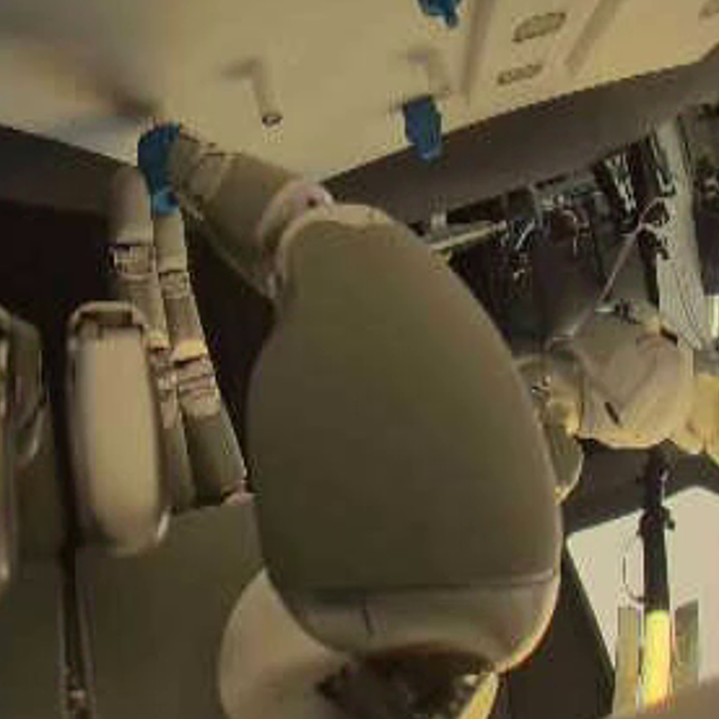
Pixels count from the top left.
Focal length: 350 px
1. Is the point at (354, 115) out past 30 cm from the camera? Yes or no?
no
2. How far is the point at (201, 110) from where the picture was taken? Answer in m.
0.113 m
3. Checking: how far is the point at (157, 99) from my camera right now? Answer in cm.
9.4 cm
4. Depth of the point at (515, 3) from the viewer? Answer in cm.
10.2 cm
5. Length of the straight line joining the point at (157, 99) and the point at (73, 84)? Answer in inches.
1.3 in
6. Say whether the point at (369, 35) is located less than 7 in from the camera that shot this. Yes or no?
yes
